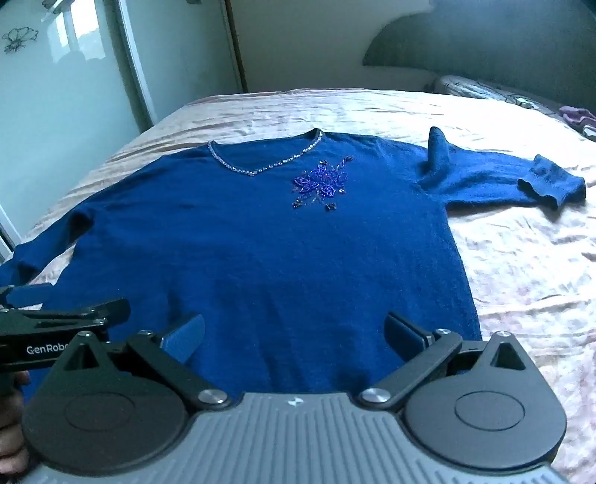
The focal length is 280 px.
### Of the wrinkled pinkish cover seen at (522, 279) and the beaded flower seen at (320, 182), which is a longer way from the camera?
beaded flower

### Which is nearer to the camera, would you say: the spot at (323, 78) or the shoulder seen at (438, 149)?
shoulder seen at (438, 149)

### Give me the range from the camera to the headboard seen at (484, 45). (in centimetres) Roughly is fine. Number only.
88

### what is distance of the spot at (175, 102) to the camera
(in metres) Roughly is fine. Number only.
1.05

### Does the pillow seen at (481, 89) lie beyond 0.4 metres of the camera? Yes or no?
yes

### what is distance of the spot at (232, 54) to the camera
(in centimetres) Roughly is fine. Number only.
135

